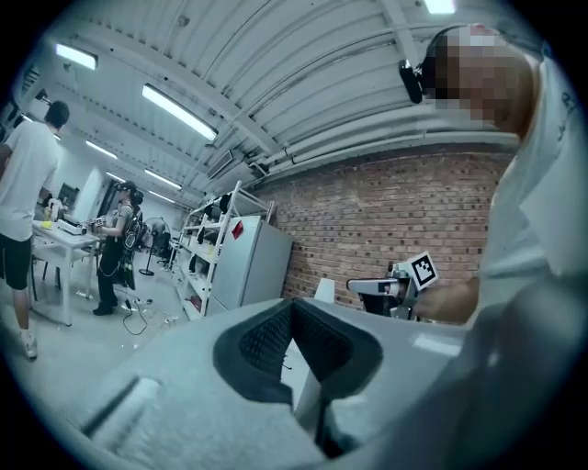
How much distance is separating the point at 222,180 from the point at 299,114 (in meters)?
2.172

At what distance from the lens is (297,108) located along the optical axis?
4.560ft

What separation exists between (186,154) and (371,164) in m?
3.667

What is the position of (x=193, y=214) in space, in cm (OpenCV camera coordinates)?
(-281.0, -50.1, 337.3)

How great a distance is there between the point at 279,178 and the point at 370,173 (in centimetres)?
149.1

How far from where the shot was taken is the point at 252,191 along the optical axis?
9.066ft

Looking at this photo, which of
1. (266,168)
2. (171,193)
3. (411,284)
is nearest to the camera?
(411,284)

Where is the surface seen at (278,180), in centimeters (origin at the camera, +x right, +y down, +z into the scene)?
(-26.0, -90.1, 230.9)

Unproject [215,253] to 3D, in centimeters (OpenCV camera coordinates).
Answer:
(-85.7, 23.7, 139.0)

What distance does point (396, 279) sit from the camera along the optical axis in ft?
0.763

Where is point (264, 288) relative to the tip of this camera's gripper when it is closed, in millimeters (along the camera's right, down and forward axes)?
(-290, 484, 1134)

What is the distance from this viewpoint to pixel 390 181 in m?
1.171

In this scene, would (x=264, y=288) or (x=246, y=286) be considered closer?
(x=246, y=286)

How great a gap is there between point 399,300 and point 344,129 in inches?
61.40

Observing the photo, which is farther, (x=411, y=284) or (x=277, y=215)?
(x=277, y=215)

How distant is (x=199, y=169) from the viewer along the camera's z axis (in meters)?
2.770

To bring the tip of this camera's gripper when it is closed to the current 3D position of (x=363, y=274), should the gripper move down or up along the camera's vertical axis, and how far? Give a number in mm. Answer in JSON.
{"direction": "down", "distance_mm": 308}

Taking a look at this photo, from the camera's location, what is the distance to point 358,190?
136.0 cm

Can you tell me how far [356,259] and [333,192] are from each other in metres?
0.811

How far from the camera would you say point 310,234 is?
1567mm

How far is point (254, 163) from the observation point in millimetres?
2071

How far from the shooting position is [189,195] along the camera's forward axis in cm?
431.5

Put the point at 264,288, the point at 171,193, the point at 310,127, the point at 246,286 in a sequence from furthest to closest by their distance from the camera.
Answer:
1. the point at 171,193
2. the point at 310,127
3. the point at 264,288
4. the point at 246,286

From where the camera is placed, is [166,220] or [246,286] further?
[166,220]

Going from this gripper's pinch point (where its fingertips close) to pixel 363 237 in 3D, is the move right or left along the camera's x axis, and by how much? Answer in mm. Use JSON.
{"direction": "right", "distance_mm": 630}

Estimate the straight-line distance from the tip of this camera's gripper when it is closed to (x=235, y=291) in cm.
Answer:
116.2

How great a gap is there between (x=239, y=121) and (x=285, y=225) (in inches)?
60.26
